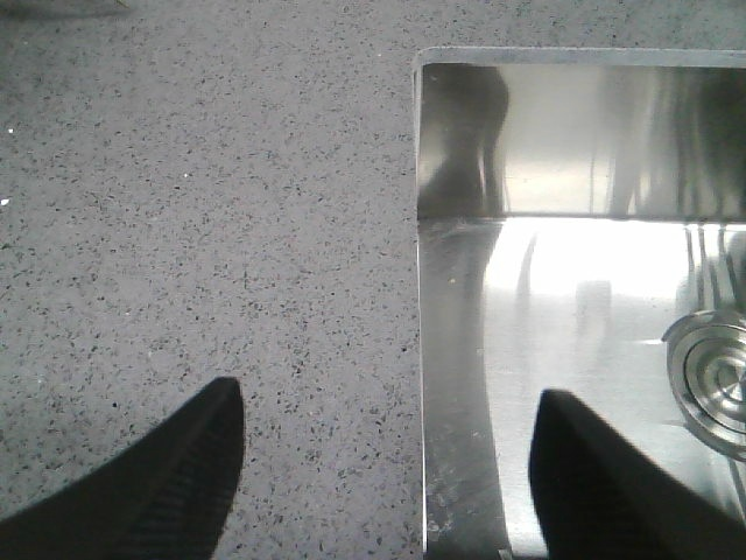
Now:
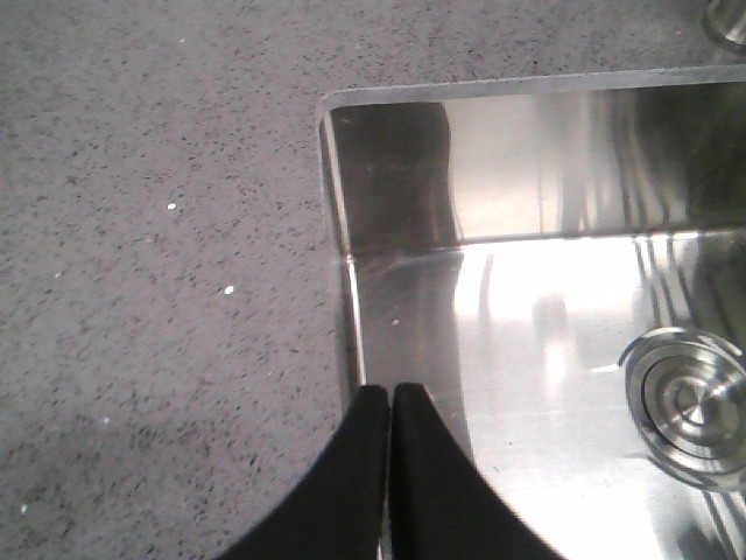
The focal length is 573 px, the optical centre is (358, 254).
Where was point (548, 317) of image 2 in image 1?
[596, 291]
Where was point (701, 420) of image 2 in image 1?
[740, 397]
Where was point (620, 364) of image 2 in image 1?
[664, 340]
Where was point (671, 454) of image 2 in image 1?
[712, 427]
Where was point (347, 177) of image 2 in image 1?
[425, 136]
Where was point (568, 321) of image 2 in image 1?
[616, 296]
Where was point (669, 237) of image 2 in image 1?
[721, 227]
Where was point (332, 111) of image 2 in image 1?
[425, 66]
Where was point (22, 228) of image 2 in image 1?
[153, 138]
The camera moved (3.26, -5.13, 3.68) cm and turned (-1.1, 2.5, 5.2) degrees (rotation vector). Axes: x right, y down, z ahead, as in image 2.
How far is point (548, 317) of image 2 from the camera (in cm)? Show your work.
In image 1: (596, 291)
Lens distortion: small
Without the rotation = (596, 291) rotated by (1.1, -2.5, -5.2) degrees = (569, 259)
Shift in y = 259 − 317 = -58 px
Pixels from centre = 259 − 254 = 5 px
Depth = (focal length × move down − pixels from centre × move ahead) ÷ shift = (573 × (-5.13) − 5 × 3.68) ÷ (-58) = (-2939.49 − 18.4) ÷ (-58) = -2957.89 ÷ (-58) = 51.0 cm
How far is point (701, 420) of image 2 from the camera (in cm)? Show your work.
In image 1: (740, 397)
Lens distortion: small
Without the rotation = (740, 397) rotated by (1.1, -2.5, -5.2) degrees = (714, 349)
Shift in y = 349 − 420 = -71 px
Pixels from centre = 349 − 254 = 95 px
Depth = (focal length × move down − pixels from centre × move ahead) ÷ shift = (573 × (-5.13) − 95 × 3.68) ÷ (-71) = (-2939.49 − 349.6) ÷ (-71) = -3289.09 ÷ (-71) = 46.3 cm
